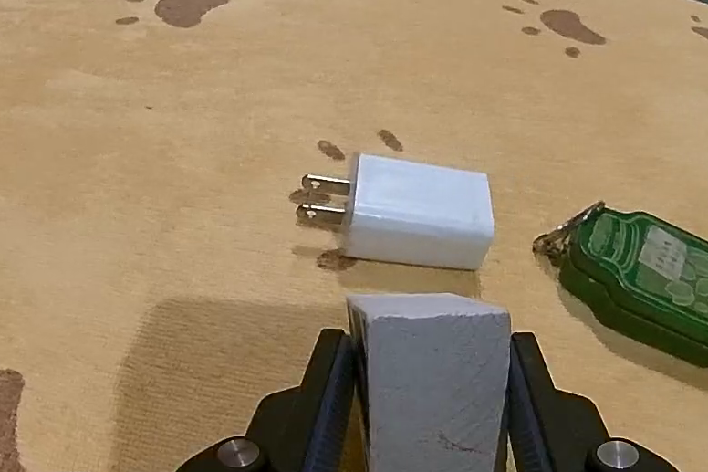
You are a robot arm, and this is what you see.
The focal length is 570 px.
To end up at the white plug charger, should the green key fob be nudged left or right? Return JSON. -> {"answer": "left"}
To place the grey block near (434,354) at the green key fob, which direction across the image would it travel, left or right? Return JSON. -> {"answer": "right"}
With respect to the picture, does the white plug charger head down or up to reach the grey block near (434,354)? Return JSON. -> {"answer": "down"}
Tell me: is the green key fob closer to or farther from the camera than the grey block near (434,354)? Return JSON. -> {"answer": "farther"}
i need to know: does the grey block near (434,354) go farther from the camera or closer to the camera when it's moved to the white plug charger? Return JSON. -> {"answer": "farther"}
With the gripper camera view in mind, would the white plug charger be wider than 2 cm? Return JSON. -> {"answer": true}
